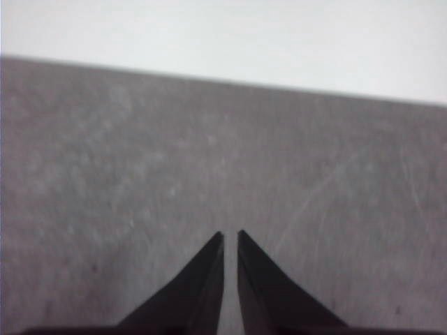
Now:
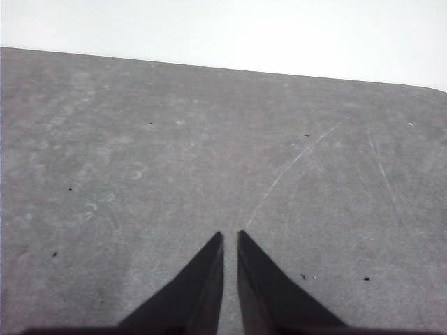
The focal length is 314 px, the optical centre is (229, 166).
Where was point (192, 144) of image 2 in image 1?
[223, 162]
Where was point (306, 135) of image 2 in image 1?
[337, 156]
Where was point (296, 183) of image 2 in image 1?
[326, 206]
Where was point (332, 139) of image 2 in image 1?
[363, 160]
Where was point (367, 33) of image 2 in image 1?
[402, 52]
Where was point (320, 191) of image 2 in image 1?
[351, 216]
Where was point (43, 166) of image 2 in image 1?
[84, 180]
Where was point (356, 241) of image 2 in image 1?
[388, 271]
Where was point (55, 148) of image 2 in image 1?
[95, 163]
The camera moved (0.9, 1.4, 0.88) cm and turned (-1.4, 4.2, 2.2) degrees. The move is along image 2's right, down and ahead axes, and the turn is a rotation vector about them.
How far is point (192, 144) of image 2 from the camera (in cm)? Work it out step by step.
Match in image 1: (223, 162)
Lens distortion: small
Corrected for the turn = (223, 162) rotated by (1.4, -4.2, -2.2) degrees = (200, 155)
Parallax in y = 155 - 144 = 11 px
Pixels from centre = 155 - 166 = -11 px
Depth = (focal length * move down - pixels from centre * move ahead) / parallax = (314 * 1.4 - (-11) * 0.88) / 11 = (439.6 - (-9.68)) / 11 = 449.28 / 11 = 40.8 cm
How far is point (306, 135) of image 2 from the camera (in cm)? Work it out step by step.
Match in image 1: (337, 156)
Lens distortion: small
Corrected for the turn = (337, 156) rotated by (1.4, -4.2, -2.2) degrees = (311, 145)
Parallax in y = 145 - 135 = 10 px
Pixels from centre = 145 - 166 = -21 px
Depth = (focal length * move down - pixels from centre * move ahead) / parallax = (314 * 1.4 - (-21) * 0.88) / 10 = (439.6 - (-18.48)) / 10 = 458.08 / 10 = 45.8 cm
